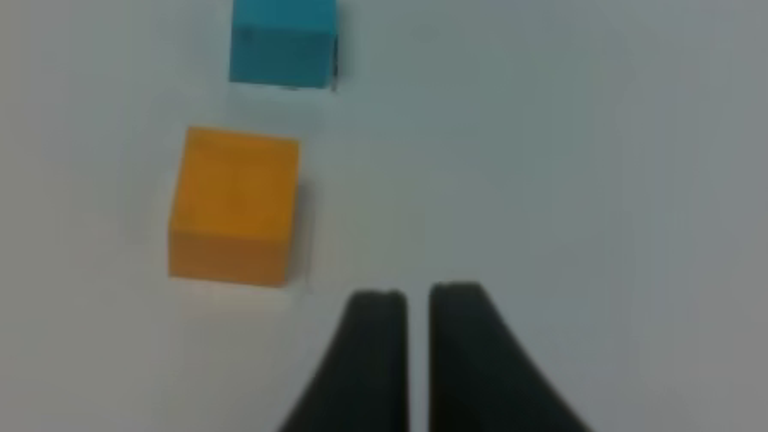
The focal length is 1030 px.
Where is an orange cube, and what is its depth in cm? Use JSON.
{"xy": [230, 222], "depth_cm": 34.6}
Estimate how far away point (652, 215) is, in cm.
41.2
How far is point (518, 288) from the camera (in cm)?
38.6
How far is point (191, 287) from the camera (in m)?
0.370
